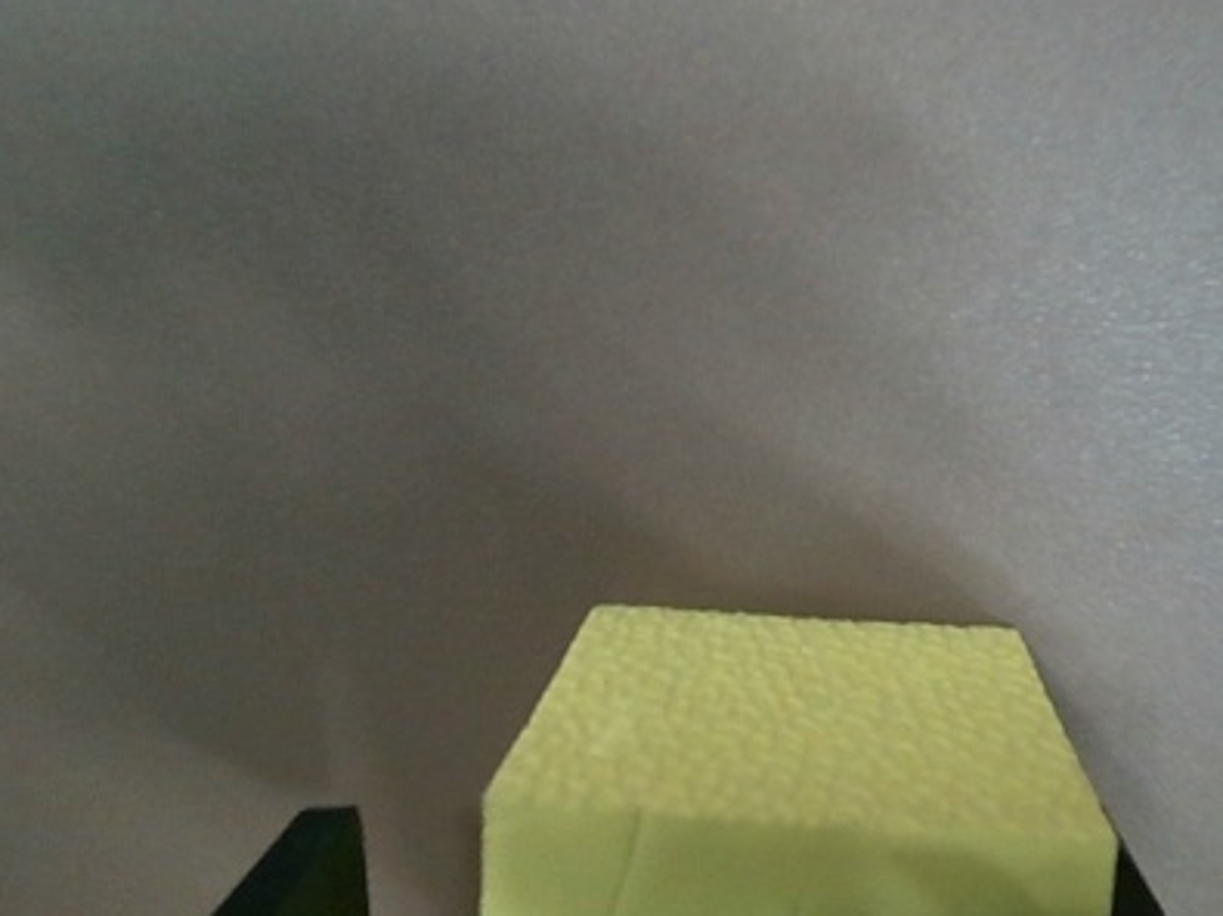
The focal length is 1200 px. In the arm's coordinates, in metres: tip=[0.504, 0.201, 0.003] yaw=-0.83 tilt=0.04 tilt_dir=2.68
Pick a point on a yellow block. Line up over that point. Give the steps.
Yellow block: at (794, 864)
Going straight down, the gripper lands at: (705, 824)
Gap right in the image ≈ 0.014 m
Gap up in the image ≈ 0.023 m (measured in the arm's xy plane; from this camera angle, the point appears below the landing spot)
Image right, in the arm's axes = (cos(yaw), sin(yaw)) = (cos(-0.83), sin(-0.83)) = (0.675, -0.738)
Image up, in the arm's axes = (-sin(yaw), cos(yaw)) = (0.738, 0.675)
Move = gap right * image right + gap up * image up = 0.014 * (0.675, -0.738) + 0.023 * (0.738, 0.675) = (0.026, 0.005) m
Target = tip + move = (0.504, 0.201) + (0.026, 0.005) = (0.530, 0.206) m
Distance to move = sqrt(0.026^2 + 0.005^2) = 0.026 m
Lined up already (within 0.02 m)? 0.026 >= 0.02, so no
